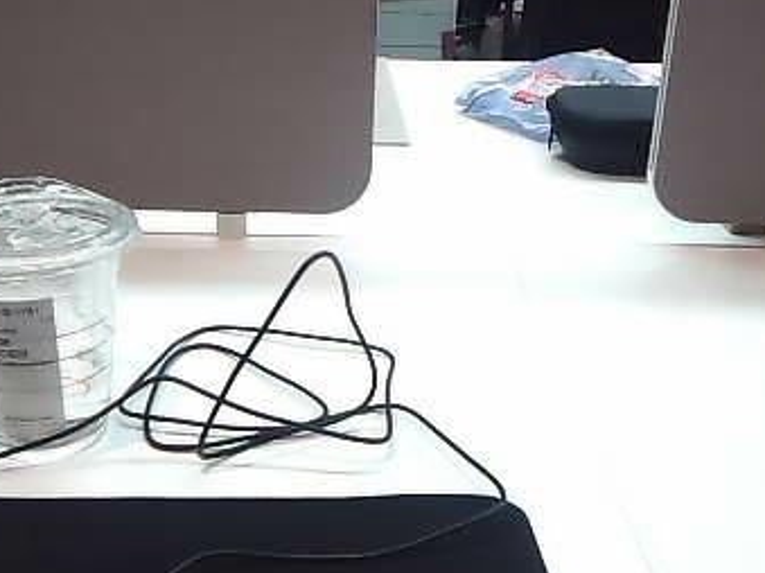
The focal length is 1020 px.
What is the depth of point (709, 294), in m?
0.672
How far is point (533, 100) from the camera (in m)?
1.122
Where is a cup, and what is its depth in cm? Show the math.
Pixel: (28, 247)
Endpoints: (9, 178), (88, 416)
Apparent size = sqrt((88 - 9)**2 + (416 - 178)**2) = 251 px
Real size ~ 11.8 cm
Distance = focal length * real size / apparent size = 1020 * 11.8 / 251 = 48.0 cm
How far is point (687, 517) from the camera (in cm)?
43.8
